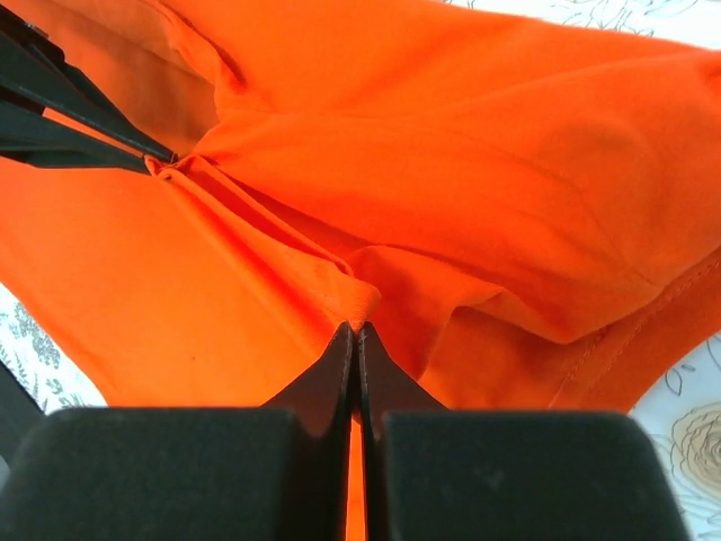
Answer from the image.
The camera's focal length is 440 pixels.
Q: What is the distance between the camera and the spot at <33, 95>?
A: 17.5 cm
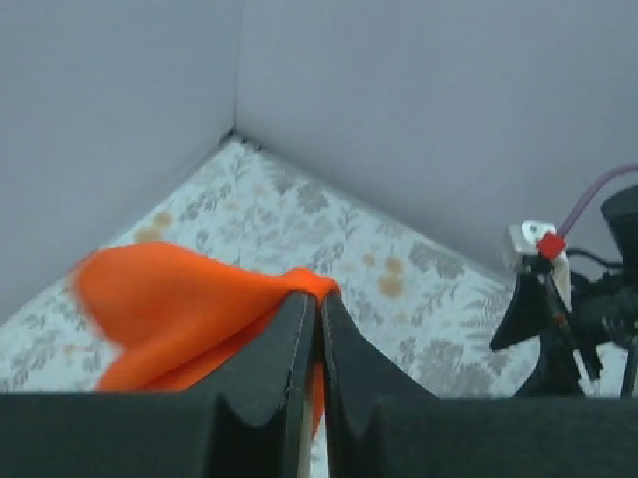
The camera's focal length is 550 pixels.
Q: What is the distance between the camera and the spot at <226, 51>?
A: 83.8 cm
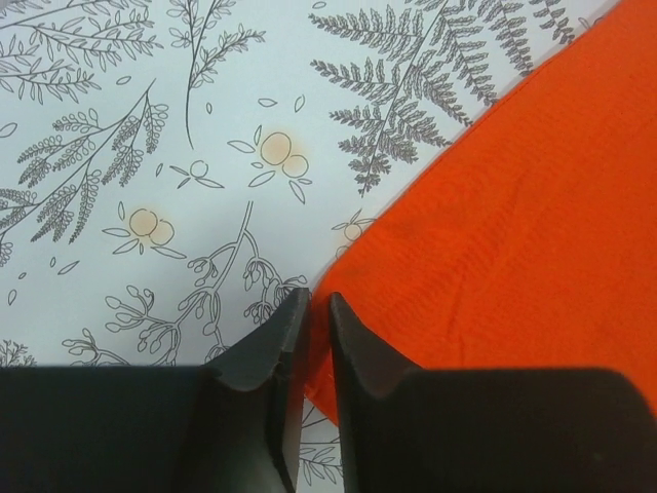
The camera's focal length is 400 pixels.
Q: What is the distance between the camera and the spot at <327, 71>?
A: 15.4 cm
